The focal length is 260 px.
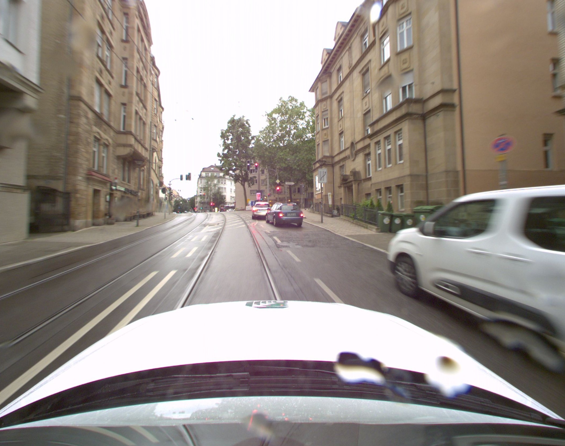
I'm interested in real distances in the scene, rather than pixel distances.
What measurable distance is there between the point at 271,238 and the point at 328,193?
17587 millimetres

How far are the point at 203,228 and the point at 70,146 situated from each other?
8090 millimetres

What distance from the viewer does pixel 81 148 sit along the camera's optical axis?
12918mm

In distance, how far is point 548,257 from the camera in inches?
101

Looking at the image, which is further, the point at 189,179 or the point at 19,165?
the point at 189,179

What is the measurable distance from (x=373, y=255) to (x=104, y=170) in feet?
58.7

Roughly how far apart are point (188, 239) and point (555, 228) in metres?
9.96

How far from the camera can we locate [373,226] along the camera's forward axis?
13732mm

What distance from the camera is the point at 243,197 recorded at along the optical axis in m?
74.9

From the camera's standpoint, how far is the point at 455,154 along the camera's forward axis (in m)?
13.4

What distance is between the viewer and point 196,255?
7.21 meters

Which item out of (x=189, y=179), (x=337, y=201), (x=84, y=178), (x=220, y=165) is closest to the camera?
(x=84, y=178)

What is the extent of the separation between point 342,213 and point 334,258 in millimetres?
14775

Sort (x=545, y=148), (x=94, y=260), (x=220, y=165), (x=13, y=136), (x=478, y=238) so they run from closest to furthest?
1. (x=478, y=238)
2. (x=94, y=260)
3. (x=13, y=136)
4. (x=545, y=148)
5. (x=220, y=165)

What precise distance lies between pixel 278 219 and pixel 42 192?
12737 mm

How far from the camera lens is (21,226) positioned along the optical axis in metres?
9.20

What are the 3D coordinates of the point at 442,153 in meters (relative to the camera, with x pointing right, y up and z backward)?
(8.02, 3.51, -13.49)

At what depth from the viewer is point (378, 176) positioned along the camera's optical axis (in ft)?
57.3

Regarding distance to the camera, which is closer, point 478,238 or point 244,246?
point 478,238

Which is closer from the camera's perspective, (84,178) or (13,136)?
(13,136)

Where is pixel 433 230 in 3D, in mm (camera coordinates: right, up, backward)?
(2153, -100, -3915)

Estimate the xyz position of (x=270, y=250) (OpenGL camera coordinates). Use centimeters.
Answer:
(-39, -81, -803)

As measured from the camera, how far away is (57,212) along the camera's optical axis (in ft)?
40.7
